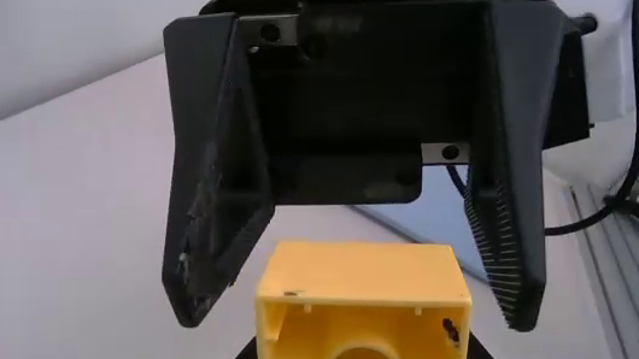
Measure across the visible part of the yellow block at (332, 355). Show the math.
Real span ≈ 3.2 cm
Edges: (258, 355), (467, 355)
Span in the image = 467 − 258 = 209 px
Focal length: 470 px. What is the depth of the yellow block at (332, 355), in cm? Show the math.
Depth = focal length × real span ÷ span in the image = 470 × 3.2 ÷ 209 = 7.2 cm
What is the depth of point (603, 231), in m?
0.760
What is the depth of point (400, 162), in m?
0.153
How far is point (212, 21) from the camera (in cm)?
12.3
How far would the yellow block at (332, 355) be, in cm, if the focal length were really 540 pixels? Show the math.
Depth = focal length × real span ÷ span in the image = 540 × 3.2 ÷ 209 = 8.3 cm
